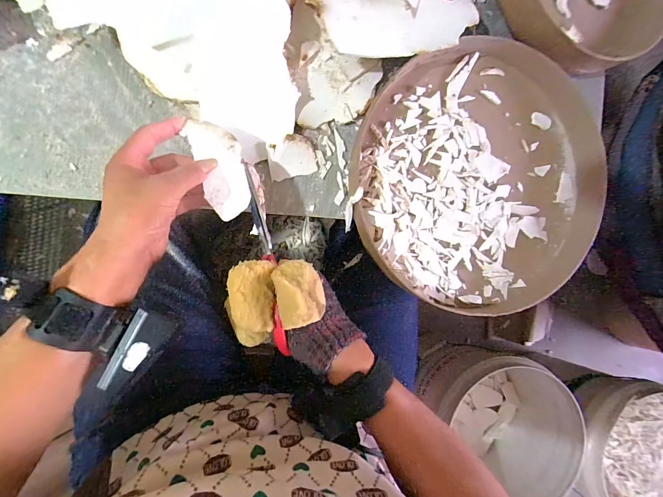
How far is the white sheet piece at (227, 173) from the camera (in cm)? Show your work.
Opposite edges: (191, 119), (230, 220)
Physical size ~ 10.3 cm
Apparent size = sqrt((230 - 191)**2 + (220 - 119)**2) = 108 px
Focal length ~ 330 px
Distance = focal length * physical size / apparent size = 330 * 10.3 / 108 = 31.5 cm
